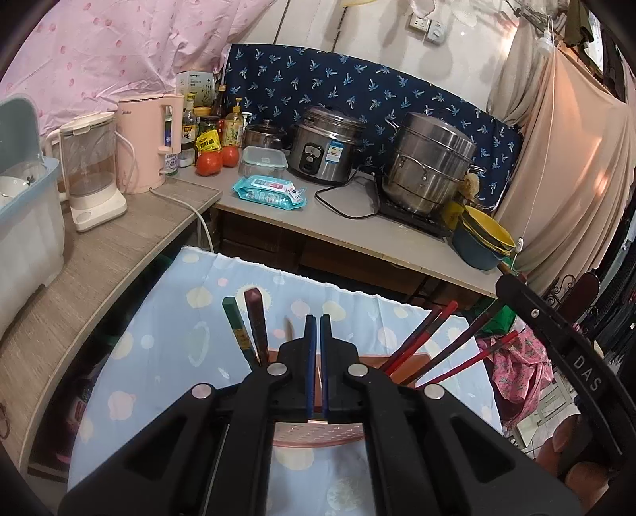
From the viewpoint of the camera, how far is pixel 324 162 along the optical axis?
788 millimetres

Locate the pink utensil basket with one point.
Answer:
(318,434)

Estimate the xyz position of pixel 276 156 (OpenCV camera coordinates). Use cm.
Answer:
(-14.3, -34.2, 77.4)

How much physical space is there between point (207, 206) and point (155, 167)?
0.602 ft

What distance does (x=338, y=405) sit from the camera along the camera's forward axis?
0.066 metres

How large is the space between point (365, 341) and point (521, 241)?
79.6cm

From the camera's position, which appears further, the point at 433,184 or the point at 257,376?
the point at 433,184

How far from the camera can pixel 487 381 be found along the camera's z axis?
38.7 cm

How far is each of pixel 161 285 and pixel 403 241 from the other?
624mm

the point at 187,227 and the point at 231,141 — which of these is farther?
the point at 231,141

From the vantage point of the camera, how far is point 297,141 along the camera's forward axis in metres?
0.781

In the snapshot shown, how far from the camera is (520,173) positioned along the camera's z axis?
77.0 cm

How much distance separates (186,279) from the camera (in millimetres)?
386

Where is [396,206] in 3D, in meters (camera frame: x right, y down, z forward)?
(0.258, -0.170, 0.775)

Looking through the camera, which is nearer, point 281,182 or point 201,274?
point 201,274

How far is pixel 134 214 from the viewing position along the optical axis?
416mm

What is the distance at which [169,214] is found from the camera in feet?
1.473

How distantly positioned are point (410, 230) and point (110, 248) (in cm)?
82.1
